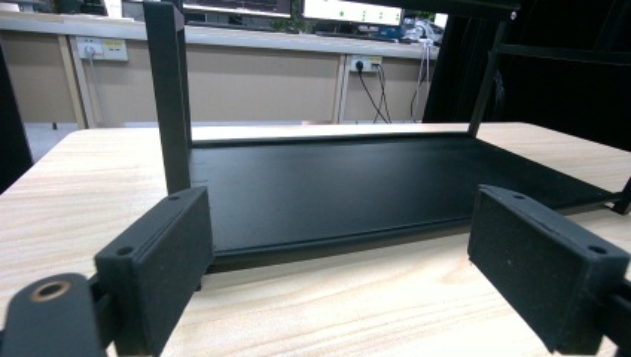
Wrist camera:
**Quick one: the point at [599, 103] or the point at [40, 186], which is farther out from the camera?**
the point at [599, 103]

**Quick one: the point at [85, 168] or the point at [421, 42], which is farther out from the camera?**
the point at [421, 42]

**Quick one: the point at [253, 173] or the point at [116, 84], which is farther out from the camera?**
the point at [116, 84]

